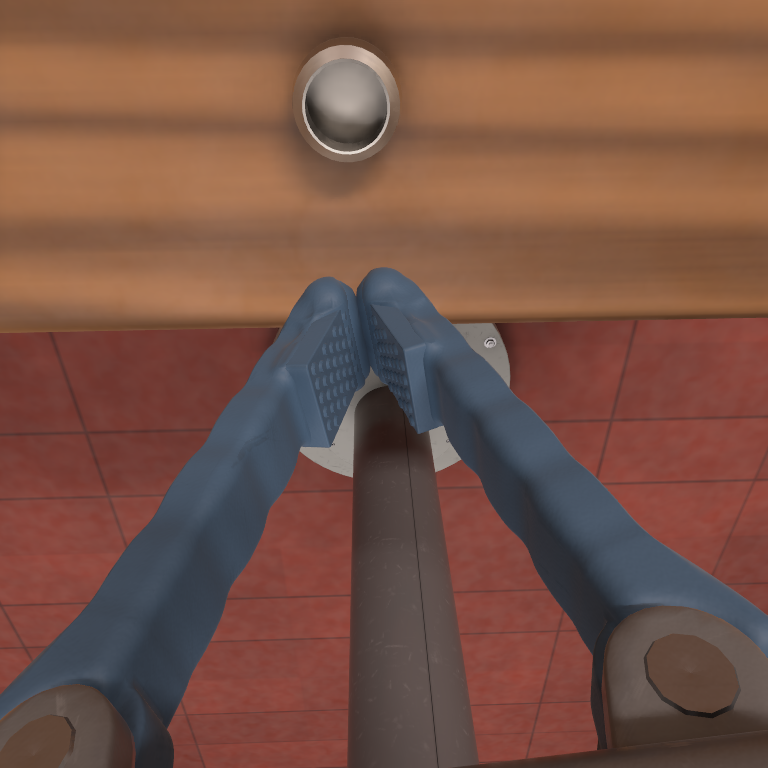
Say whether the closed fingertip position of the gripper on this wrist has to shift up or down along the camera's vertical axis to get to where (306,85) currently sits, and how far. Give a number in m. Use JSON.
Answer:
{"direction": "up", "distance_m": 0.101}

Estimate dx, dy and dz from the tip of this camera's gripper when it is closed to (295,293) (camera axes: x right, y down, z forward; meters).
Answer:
(-0.041, -0.029, 0.140)

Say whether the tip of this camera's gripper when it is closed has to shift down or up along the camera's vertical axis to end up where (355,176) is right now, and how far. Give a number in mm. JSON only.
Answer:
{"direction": "up", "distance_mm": 80}

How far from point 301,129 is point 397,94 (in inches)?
1.67

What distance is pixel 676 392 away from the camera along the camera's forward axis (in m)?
1.402

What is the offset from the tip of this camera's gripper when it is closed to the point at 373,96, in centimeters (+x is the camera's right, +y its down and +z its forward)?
(0.1, -10.7, 8.6)

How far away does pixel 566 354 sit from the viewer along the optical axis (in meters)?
1.336

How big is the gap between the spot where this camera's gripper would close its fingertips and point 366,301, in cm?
1.9

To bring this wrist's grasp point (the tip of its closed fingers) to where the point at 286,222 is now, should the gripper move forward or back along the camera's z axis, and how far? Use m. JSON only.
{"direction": "forward", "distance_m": 0.119}

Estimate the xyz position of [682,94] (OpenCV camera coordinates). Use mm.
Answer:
(134, -130, 268)

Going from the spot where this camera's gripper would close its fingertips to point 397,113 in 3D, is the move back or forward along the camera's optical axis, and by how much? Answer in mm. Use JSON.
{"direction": "forward", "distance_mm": 73}

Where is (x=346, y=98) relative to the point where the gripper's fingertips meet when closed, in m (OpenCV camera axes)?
(-0.010, -0.107, 0.086)

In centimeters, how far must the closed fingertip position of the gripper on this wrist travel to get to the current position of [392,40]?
15.0

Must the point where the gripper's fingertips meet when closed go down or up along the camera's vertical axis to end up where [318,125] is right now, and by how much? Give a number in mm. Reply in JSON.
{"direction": "up", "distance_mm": 97}

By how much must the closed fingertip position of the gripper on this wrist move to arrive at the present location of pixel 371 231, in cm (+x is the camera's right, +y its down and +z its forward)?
(0.0, -5.8, 12.3)

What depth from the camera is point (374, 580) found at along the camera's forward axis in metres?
0.816

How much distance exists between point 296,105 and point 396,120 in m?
0.042

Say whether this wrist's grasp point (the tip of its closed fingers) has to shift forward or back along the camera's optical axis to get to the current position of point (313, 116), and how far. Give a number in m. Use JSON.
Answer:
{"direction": "forward", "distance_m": 0.089}

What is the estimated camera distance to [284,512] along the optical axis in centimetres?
157.8

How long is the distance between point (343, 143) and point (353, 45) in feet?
0.141
